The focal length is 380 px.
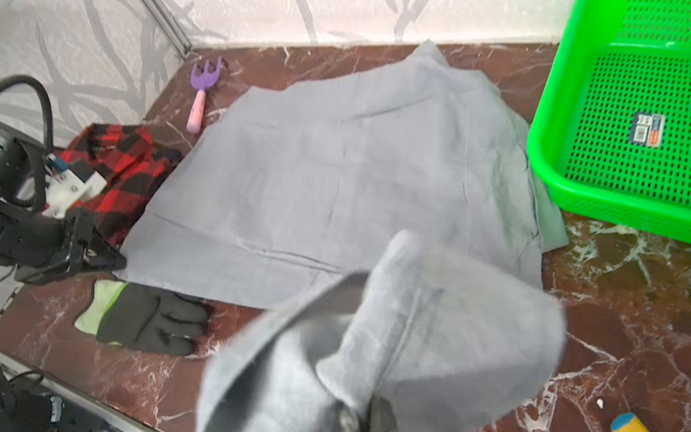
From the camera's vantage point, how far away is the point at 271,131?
724mm

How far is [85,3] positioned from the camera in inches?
31.66

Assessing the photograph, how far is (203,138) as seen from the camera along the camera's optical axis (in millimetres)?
748

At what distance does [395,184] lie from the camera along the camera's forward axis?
581 millimetres

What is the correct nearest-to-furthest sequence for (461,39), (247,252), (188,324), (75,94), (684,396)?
(684,396)
(188,324)
(247,252)
(461,39)
(75,94)

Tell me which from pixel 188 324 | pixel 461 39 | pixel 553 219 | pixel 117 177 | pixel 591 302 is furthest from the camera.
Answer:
pixel 461 39

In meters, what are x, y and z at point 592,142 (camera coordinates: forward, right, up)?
(0.522, 0.350, 0.098)

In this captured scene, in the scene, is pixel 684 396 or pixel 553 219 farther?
pixel 553 219

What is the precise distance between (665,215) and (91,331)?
0.764 meters

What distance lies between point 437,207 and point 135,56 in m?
0.819

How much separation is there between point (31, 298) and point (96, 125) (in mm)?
312

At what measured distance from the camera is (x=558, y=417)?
390 millimetres

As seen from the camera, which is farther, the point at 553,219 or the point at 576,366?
the point at 553,219

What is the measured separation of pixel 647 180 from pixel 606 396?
25.9 centimetres

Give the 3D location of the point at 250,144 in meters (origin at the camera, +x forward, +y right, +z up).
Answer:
(0.715, -0.177, 0.125)

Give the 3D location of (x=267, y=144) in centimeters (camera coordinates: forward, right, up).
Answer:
(71.0, -14.5, 12.5)

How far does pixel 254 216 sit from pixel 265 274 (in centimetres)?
10.7

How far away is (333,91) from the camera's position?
71.7cm

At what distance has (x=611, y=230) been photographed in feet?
1.517

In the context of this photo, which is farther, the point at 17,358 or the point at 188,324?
the point at 17,358

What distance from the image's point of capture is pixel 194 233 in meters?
0.644

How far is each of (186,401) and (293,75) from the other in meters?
0.586

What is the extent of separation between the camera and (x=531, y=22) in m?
0.659
